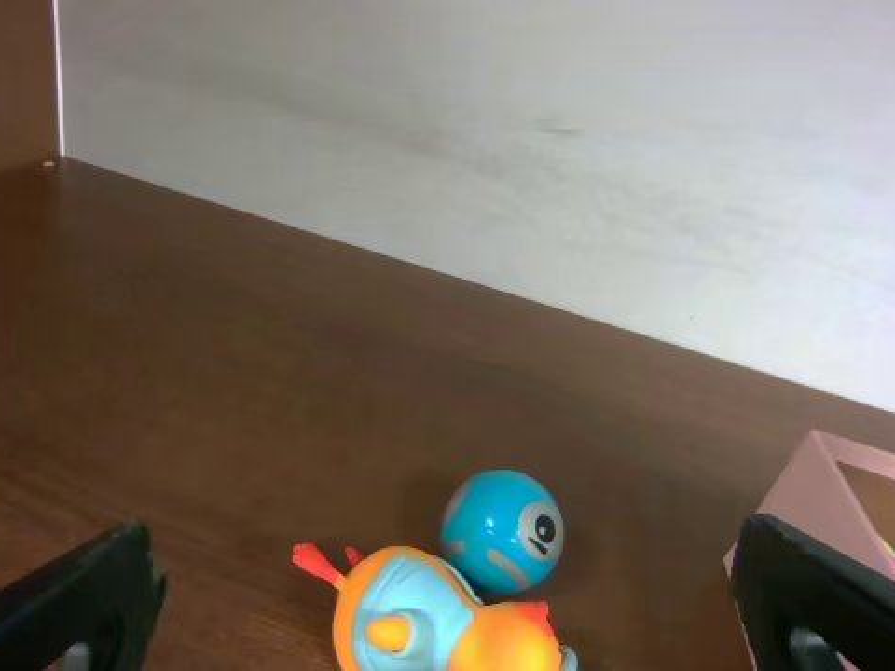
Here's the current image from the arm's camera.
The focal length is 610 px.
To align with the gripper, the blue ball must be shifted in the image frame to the left.
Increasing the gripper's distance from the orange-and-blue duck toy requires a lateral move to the right.
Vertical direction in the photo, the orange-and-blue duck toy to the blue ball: up.
